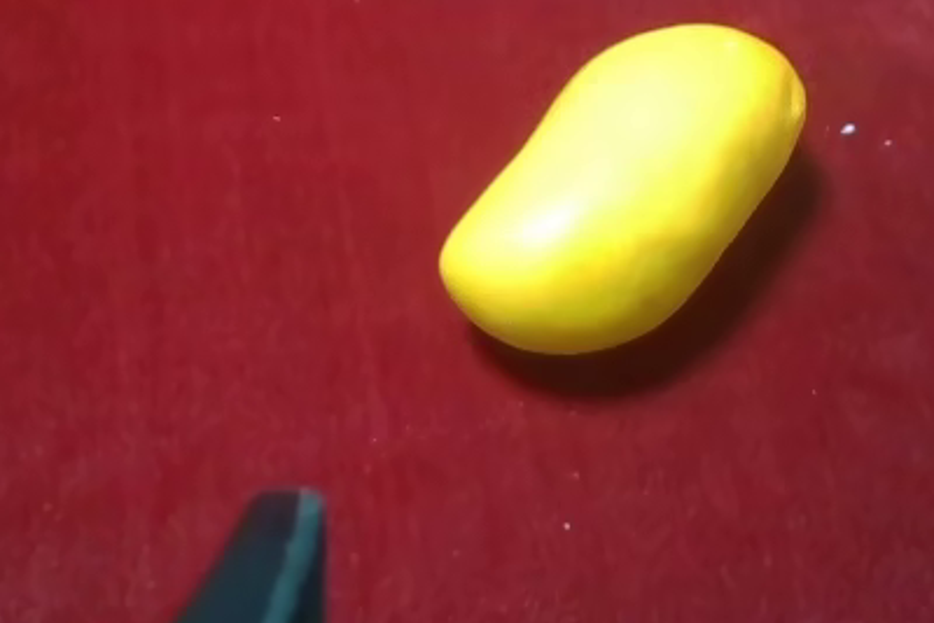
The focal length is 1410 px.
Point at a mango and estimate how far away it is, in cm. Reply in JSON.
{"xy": [661, 145], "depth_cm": 35.2}
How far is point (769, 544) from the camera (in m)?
0.35
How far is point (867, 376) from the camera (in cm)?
38.0
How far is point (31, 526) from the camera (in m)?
0.34
